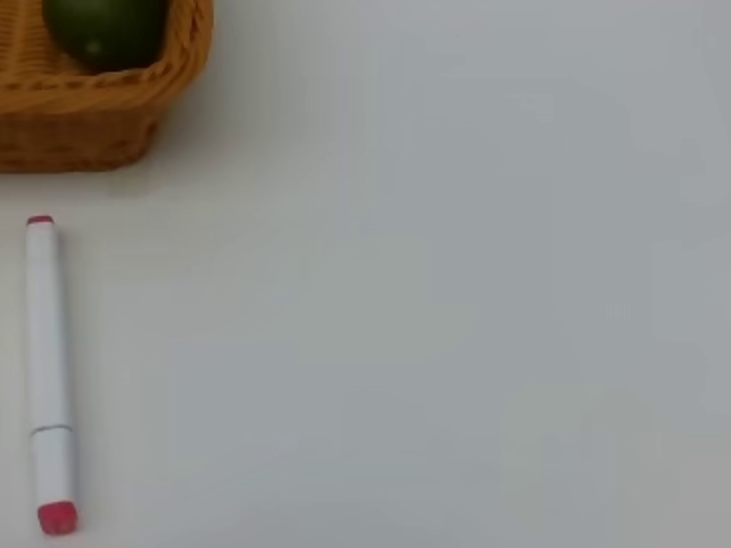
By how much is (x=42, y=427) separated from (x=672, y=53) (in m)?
0.367

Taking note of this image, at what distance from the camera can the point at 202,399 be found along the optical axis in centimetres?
45.5

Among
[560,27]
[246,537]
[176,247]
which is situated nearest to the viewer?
[246,537]

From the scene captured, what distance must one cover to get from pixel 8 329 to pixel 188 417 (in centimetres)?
8.6

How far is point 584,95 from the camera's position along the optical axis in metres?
0.593

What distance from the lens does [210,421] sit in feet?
1.473

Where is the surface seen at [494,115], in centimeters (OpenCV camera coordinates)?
(6.1, -7.5, 57.9)

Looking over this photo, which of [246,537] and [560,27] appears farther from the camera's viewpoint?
[560,27]

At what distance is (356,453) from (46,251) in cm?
15.4

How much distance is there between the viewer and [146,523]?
41.8 centimetres

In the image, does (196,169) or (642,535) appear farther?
(196,169)

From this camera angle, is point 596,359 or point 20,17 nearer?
point 596,359

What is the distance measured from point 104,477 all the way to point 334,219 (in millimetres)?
157

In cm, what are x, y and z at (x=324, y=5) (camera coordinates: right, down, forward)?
(-2.2, -14.1, 63.8)

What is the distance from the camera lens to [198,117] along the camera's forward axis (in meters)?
0.568

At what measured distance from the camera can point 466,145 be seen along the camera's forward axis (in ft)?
1.848

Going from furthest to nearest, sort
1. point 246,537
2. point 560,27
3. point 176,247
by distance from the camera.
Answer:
point 560,27, point 176,247, point 246,537

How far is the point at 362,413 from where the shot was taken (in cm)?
45.5

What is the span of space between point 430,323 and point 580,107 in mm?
160

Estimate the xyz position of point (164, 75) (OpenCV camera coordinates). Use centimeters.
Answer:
(-8.3, -8.2, 50.0)

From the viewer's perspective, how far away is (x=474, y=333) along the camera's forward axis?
1.588ft

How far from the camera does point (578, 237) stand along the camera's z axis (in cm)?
52.5

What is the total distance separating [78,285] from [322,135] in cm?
13.9
